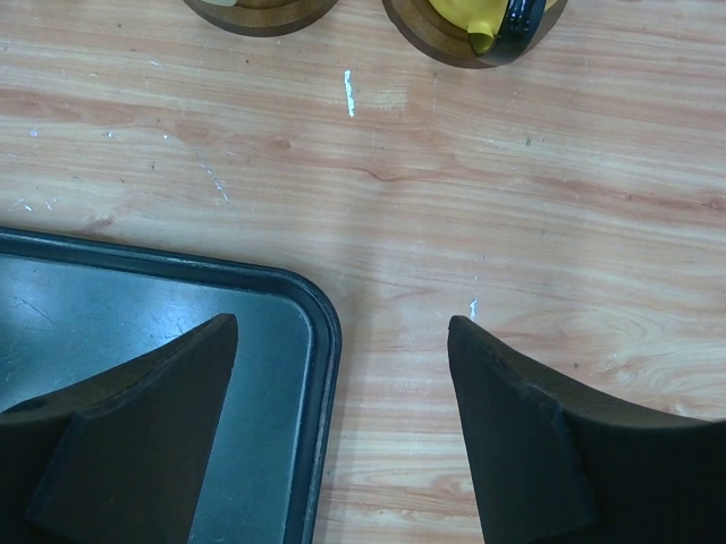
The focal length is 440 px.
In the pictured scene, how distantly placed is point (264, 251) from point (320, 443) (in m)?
0.107

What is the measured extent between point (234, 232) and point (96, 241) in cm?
6.7

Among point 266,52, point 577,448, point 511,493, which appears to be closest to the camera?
point 577,448

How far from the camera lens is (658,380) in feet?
0.868

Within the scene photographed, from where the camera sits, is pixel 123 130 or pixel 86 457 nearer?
pixel 86 457

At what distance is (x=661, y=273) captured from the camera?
0.866 ft

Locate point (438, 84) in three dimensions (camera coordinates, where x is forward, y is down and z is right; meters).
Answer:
(0.251, -0.106, 0.045)

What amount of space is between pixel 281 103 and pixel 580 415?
0.225 m

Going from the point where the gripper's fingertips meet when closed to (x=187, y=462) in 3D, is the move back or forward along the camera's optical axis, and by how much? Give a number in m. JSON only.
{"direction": "back", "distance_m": 0.041}

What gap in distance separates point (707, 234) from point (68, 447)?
32.8 cm

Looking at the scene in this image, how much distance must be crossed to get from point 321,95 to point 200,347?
6.97 inches

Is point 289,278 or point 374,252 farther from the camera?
point 374,252

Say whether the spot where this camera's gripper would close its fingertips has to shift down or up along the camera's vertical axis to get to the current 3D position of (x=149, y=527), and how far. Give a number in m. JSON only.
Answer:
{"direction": "down", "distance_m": 0.033}

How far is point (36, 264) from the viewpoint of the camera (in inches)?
9.21

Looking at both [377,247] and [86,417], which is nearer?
[86,417]

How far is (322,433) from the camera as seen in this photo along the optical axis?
0.739 feet

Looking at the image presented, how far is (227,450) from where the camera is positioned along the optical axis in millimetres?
243

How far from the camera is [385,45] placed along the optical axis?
0.249 m

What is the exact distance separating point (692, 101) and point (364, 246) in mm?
218

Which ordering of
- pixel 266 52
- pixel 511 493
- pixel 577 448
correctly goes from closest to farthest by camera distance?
1. pixel 577 448
2. pixel 511 493
3. pixel 266 52

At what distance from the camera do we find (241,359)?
244 mm

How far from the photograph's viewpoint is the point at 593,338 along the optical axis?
26.1 centimetres

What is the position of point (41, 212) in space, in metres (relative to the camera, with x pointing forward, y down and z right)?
(0.235, -0.031, -0.172)

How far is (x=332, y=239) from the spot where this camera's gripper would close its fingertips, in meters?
0.106

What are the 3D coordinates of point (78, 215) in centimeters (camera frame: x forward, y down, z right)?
(23.7, -2.9, -15.2)

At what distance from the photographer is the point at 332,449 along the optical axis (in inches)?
9.82

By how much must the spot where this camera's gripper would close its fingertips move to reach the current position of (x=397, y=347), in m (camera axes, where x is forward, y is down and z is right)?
(0.103, 0.025, 0.028)
